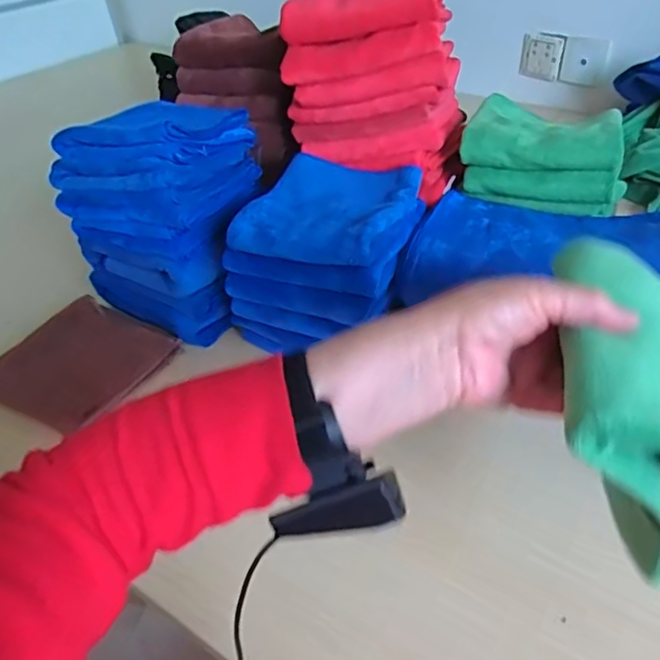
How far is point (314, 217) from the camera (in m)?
0.567
